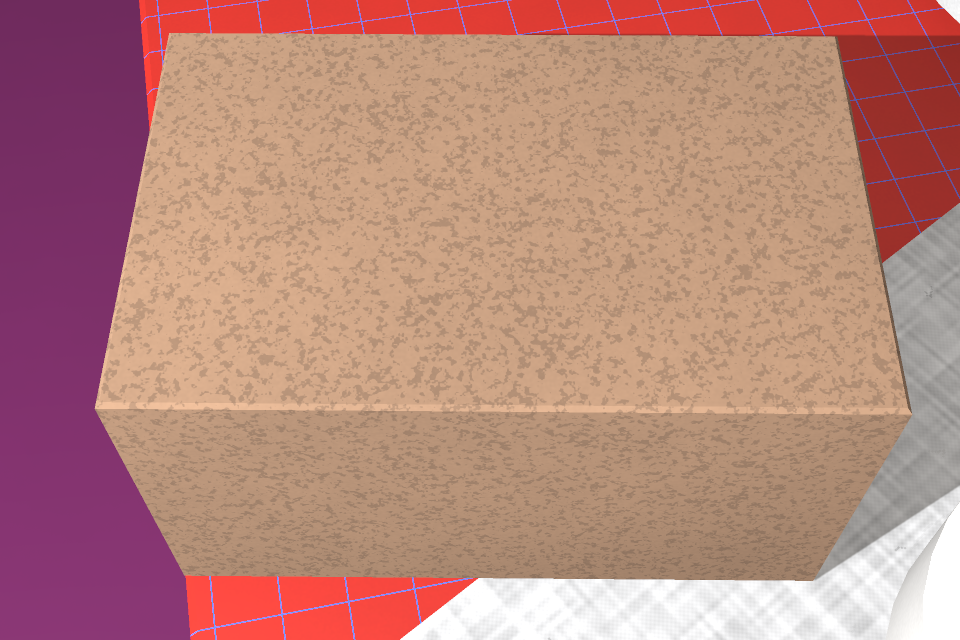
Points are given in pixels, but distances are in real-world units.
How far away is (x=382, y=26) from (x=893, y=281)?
0.512 feet

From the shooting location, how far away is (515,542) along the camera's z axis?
0.252 metres

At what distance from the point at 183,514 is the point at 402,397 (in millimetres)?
61

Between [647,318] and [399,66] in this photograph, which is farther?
[399,66]

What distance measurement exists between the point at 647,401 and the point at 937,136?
0.563ft

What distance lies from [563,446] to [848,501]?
0.058 metres

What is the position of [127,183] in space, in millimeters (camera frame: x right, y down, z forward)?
(-313, -121, 1123)

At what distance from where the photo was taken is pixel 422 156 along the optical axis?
0.768ft

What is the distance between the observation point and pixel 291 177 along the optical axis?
23.2 cm

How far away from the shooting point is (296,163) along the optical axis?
23.3 cm

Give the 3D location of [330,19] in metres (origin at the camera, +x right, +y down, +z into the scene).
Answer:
(-0.043, -0.085, 0.359)

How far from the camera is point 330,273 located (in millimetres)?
220

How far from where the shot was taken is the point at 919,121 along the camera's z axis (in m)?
0.338

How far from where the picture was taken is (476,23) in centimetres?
35.8

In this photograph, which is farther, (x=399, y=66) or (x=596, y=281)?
(x=399, y=66)

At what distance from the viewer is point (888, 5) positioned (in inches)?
14.25

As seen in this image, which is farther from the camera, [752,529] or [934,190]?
[934,190]

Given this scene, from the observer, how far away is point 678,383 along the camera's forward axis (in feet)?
0.682

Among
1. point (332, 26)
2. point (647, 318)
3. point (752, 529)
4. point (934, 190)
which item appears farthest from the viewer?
point (332, 26)

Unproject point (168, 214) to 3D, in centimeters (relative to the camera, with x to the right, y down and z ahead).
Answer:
(-5.6, -1.9, 22.7)

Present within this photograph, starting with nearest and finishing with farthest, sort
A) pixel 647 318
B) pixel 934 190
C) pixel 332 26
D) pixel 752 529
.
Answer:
1. pixel 647 318
2. pixel 752 529
3. pixel 934 190
4. pixel 332 26

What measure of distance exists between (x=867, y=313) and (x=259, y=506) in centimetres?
11.6

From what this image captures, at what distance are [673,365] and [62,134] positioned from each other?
1.046 m
